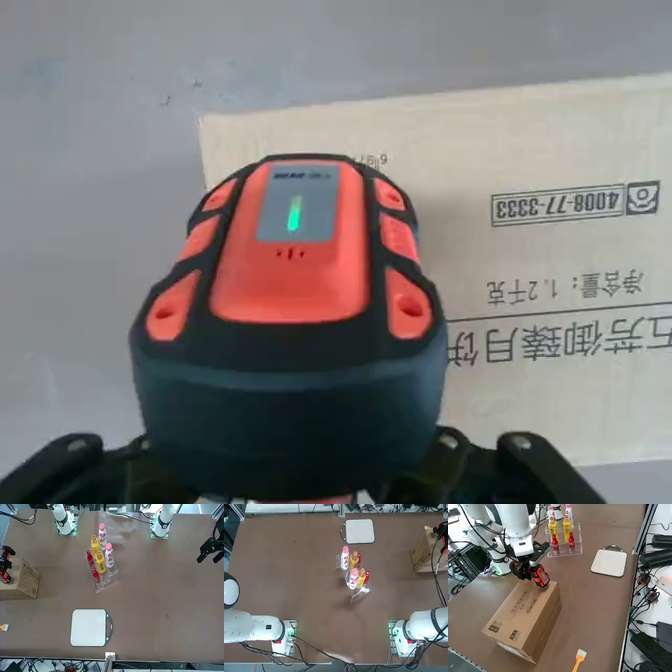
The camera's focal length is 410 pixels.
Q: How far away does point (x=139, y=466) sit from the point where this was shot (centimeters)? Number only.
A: 9.2
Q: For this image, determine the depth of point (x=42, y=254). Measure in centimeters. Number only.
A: 43.4
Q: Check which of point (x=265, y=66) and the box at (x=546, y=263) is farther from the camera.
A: point (x=265, y=66)
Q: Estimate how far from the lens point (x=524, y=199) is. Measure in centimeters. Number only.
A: 18.4
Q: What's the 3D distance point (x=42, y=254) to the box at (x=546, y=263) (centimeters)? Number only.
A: 48.3
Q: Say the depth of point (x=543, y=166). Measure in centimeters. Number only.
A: 18.1
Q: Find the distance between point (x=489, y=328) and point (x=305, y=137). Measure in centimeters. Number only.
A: 12.5
